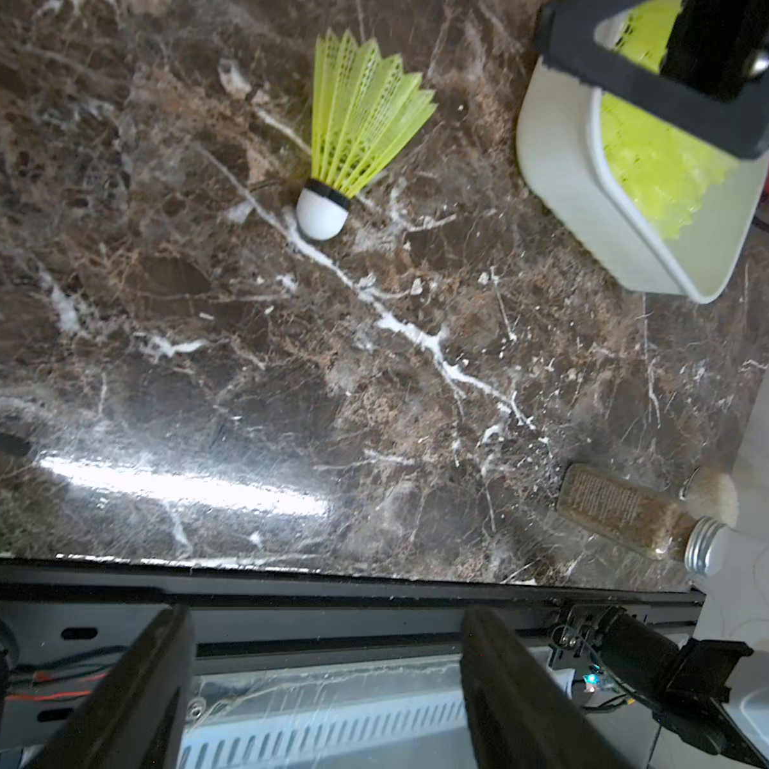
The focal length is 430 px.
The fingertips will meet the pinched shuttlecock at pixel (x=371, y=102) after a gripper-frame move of 2 centimeters to the right, 11 centimeters up and 19 centimeters forward.
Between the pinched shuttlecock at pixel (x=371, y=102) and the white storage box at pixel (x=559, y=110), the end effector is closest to the pinched shuttlecock.
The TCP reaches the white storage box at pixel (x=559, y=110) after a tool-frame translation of 14 centimeters to the right, 11 centimeters up and 24 centimeters forward.
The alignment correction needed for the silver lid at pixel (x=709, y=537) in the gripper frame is 29 centimeters to the right and 15 centimeters down.
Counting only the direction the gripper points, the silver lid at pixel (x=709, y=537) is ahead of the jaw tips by 18 centimeters.
